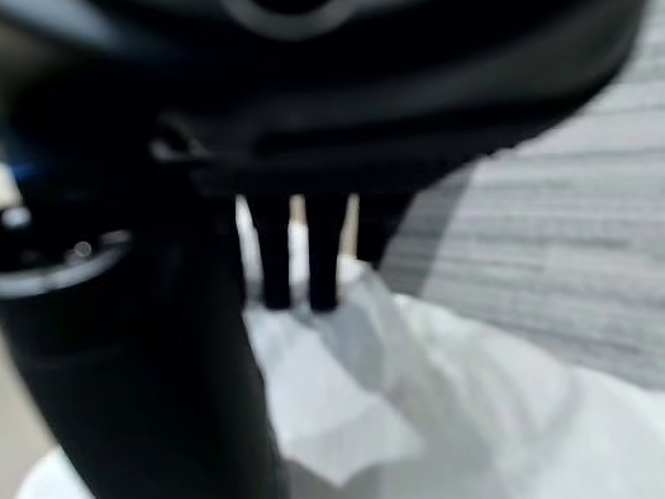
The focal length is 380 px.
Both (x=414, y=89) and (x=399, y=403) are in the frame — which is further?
(x=399, y=403)

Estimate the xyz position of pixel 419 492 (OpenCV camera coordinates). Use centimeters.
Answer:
(3.3, 9.2, 14.3)

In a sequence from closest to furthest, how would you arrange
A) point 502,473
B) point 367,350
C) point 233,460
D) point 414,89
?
point 414,89, point 233,460, point 502,473, point 367,350

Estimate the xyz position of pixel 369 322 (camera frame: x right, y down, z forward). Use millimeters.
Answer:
(16, 32, 169)

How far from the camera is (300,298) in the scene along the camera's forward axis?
0.150m

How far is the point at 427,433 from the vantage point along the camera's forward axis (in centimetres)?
13.4

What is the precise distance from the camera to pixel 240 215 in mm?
141

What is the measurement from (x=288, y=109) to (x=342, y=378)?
0.440 feet

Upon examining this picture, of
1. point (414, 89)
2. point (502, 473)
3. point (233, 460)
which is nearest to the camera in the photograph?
point (414, 89)

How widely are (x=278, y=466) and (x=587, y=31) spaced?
104mm

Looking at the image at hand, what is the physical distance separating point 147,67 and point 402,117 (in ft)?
0.101

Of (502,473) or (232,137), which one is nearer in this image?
(232,137)

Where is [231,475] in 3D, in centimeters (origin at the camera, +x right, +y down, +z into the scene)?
(-2.1, 4.7, 7.7)

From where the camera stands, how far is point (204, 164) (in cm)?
6.0

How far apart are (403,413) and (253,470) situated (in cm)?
8.0

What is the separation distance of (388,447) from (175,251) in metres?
0.128

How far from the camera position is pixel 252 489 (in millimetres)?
85

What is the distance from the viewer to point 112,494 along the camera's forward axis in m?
0.069

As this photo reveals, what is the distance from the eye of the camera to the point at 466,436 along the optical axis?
0.426 ft

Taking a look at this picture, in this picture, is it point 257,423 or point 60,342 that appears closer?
point 60,342

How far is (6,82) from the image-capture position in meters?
0.045

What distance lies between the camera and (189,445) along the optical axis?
68 millimetres

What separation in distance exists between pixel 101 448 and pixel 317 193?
0.059m
